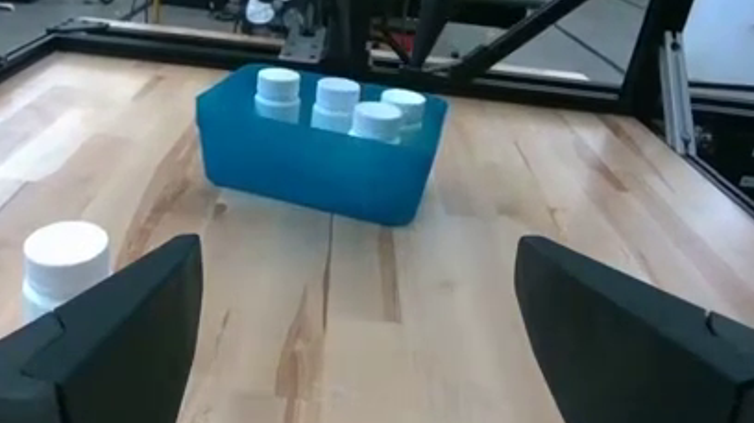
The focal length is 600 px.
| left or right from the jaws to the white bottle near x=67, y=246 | Left. |
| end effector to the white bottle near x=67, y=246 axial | 6.2 inches. |
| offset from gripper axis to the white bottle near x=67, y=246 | Left: 5.0 inches, down: 3.3 inches. |
